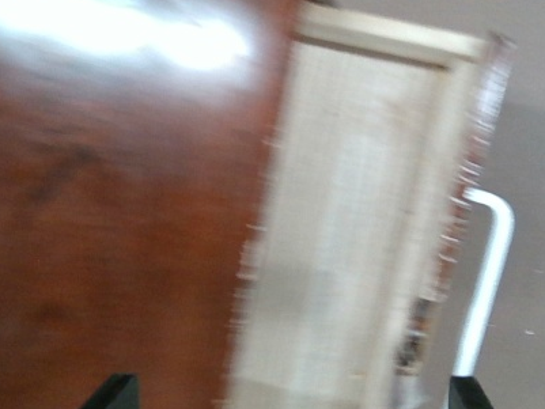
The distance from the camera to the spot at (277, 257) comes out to 36 cm.
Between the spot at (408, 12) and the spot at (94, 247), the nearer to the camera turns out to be the spot at (94, 247).
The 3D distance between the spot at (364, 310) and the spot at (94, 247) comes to 17 cm.
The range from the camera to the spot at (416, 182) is 33 cm.
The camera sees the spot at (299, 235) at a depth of 36 cm.
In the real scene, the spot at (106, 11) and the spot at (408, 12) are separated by 26 cm, point to point.
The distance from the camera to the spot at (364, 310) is 35 cm.
